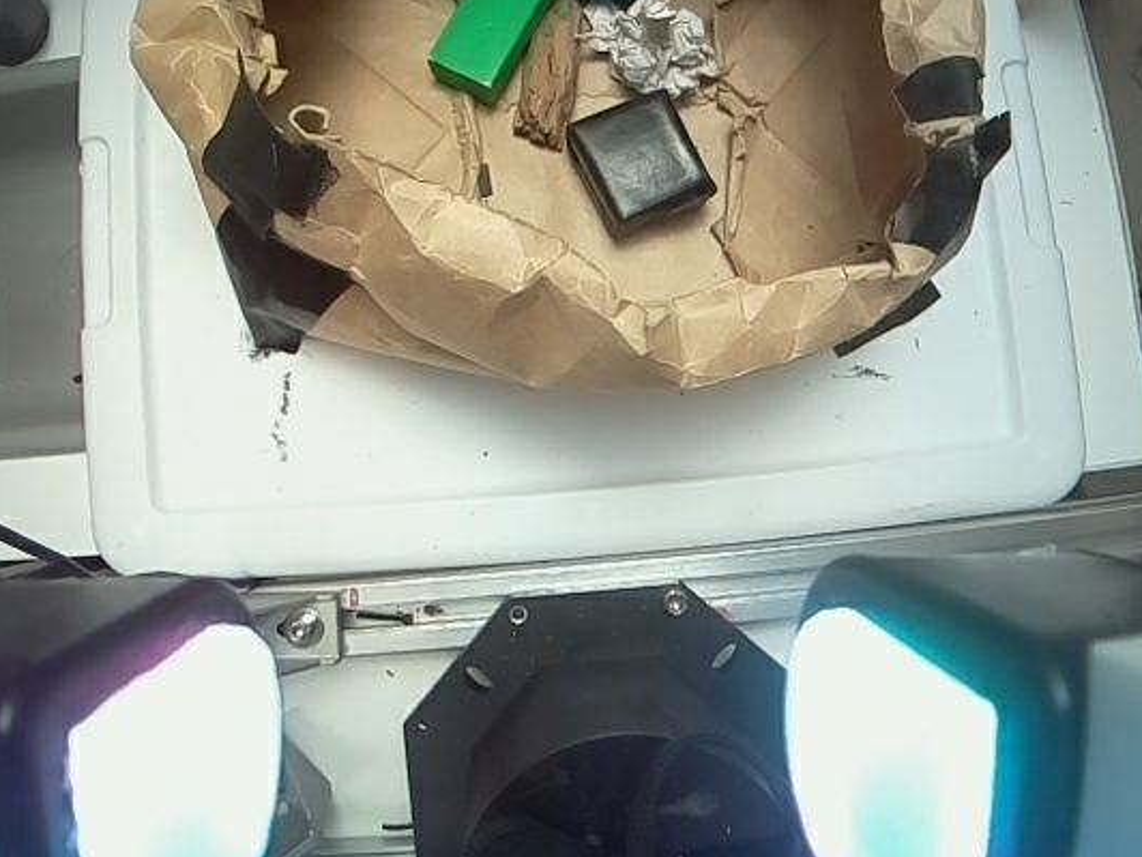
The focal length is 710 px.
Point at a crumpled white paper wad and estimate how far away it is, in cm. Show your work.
Pixel: (651, 44)
Endpoints: (609, 57), (707, 36)
Apparent size = √((707 − 609)² + (57 − 36)²) = 100 px
Actual size ≈ 4.2 cm
Depth = focal length × actual size / apparent size = 710 × 4.2 / 100 = 29.8 cm
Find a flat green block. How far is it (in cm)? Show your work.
Pixel: (494, 20)
Endpoints: (460, 0), (529, 39)
Apparent size = √((529 − 460)² + (39 − 0)²) = 79 px
Actual size ≈ 3.3 cm
Depth = focal length × actual size / apparent size = 710 × 3.3 / 79 = 29.7 cm
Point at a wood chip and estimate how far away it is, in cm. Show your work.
Pixel: (548, 91)
Endpoints: (521, 63), (578, 70)
Apparent size = √((578 − 521)² + (70 − 63)²) = 57 px
Actual size ≈ 2.4 cm
Depth = focal length × actual size / apparent size = 710 × 2.4 / 57 = 29.9 cm
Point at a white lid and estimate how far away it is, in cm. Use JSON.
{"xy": [565, 437], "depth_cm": 28.9}
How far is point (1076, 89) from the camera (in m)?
0.301
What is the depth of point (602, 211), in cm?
28.6
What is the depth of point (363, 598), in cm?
28.6
